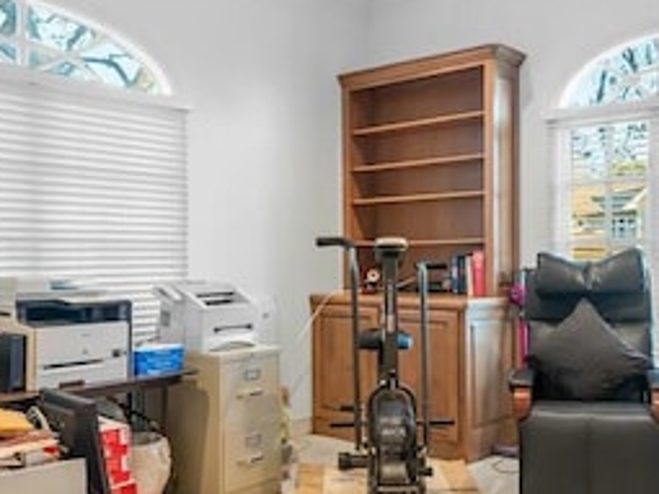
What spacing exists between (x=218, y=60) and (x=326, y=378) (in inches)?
81.9

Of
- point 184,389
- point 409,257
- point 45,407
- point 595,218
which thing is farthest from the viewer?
point 409,257

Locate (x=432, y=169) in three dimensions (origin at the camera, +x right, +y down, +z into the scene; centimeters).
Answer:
(70, -52, 517)

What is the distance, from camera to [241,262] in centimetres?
473

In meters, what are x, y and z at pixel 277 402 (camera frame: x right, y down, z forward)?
(-0.24, 0.76, 3.80)

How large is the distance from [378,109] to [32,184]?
252 centimetres

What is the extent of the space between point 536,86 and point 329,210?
160cm

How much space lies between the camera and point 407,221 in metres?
5.32

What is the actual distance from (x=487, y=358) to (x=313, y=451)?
118 centimetres

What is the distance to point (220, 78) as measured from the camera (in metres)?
4.62

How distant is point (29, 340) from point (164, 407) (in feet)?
2.99

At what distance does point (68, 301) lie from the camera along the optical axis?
10.5ft

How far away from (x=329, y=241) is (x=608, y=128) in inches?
78.1

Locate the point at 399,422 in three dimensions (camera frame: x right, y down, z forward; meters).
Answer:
(0.31, 0.76, 3.33)

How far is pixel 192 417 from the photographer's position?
365cm

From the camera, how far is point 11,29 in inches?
150

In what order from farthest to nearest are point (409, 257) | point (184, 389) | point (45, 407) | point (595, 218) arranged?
1. point (409, 257)
2. point (595, 218)
3. point (184, 389)
4. point (45, 407)

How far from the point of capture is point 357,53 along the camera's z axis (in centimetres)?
551

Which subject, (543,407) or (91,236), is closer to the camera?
(543,407)

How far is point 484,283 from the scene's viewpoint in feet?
15.0

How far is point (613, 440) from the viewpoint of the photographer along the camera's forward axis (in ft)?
10.3

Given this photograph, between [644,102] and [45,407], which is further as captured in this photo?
[644,102]

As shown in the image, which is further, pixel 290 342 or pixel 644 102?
pixel 290 342
